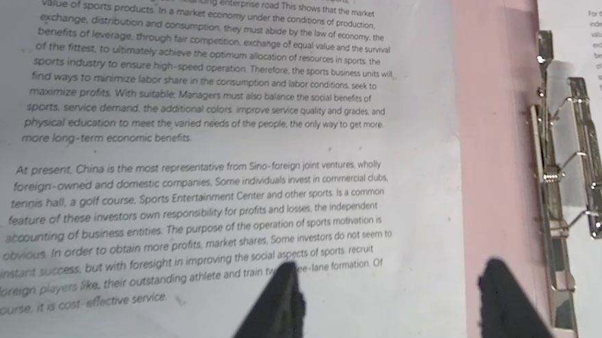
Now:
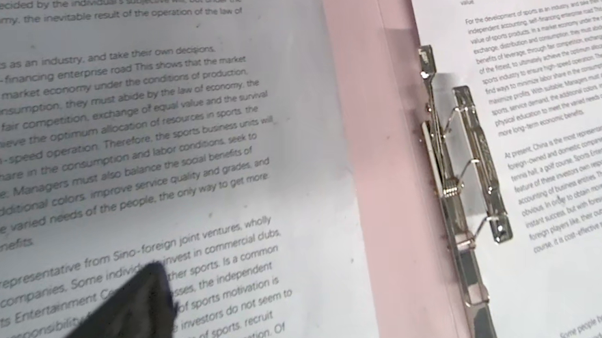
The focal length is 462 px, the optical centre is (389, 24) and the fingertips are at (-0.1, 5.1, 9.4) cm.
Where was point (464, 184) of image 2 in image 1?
[565, 173]
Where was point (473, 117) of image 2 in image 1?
[585, 111]
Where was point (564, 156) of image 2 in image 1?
out of view
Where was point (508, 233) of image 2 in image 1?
out of view
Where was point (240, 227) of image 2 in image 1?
[353, 166]
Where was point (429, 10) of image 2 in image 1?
out of view
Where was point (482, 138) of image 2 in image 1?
[592, 133]
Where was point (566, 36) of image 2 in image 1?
out of view
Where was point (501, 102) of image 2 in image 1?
out of view
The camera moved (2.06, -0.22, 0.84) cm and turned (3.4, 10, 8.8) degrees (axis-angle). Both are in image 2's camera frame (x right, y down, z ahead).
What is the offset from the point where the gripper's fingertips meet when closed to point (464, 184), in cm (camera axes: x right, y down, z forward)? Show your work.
Same point in image 1: (565, 173)
Lens distortion: small
Without the rotation = (565, 173) rotated by (-3.4, -10, -8.8) degrees = (502, 173)
Shift in x = 502 - 464 = 38 px
Pixels from centre = 502 - 389 = 113 px
Depth = (focal length * move right - pixels from centre * move ahead) / shift = (462 * 2.06 - 113 * 0.84) / 38 = (951.72 - 94.92) / 38 = 856.8 / 38 = 22.5 cm
Right of the camera ~ 3.7 cm
Down from the camera ~ 7.3 cm
Offset = (right, down, depth) - fingertips = (3.7, 7.3, 22.5) - (-0.1, 5.1, 9.4) = (3.8, 2.2, 13.1) cm
Between the fingers? no
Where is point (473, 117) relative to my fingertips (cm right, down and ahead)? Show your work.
Same point in image 1: (585, 111)
Lens distortion: small
Without the rotation = (585, 111) rotated by (-3.4, -10, -8.8) degrees = (510, 110)
Shift in x = 510 - 473 = 37 px
Pixels from centre = 510 - 389 = 121 px
Depth = (focal length * move right - pixels from centre * move ahead) / shift = (462 * 2.06 - 121 * 0.84) / 37 = (951.72 - 101.64) / 37 = 850.08 / 37 = 23.0 cm
Right of the camera ~ 4.2 cm
Down from the camera ~ 4.4 cm
Offset = (right, down, depth) - fingertips = (4.2, 4.4, 23.0) - (-0.1, 5.1, 9.4) = (4.3, -0.7, 13.6) cm
Between the fingers? no
